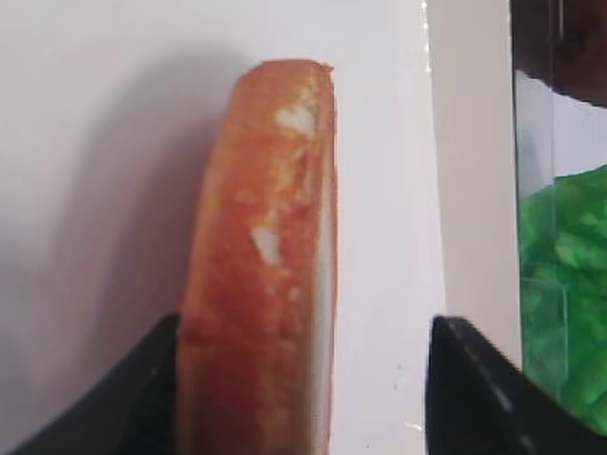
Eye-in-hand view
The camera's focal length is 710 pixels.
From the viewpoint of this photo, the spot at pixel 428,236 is 9.4in away.
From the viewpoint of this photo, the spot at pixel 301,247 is 3.8in away.
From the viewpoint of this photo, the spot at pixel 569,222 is 10.5in away.
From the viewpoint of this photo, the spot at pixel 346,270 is 8.2in away.
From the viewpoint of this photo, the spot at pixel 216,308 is 3.8in away.
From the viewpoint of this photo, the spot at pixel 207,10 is 6.2in away.
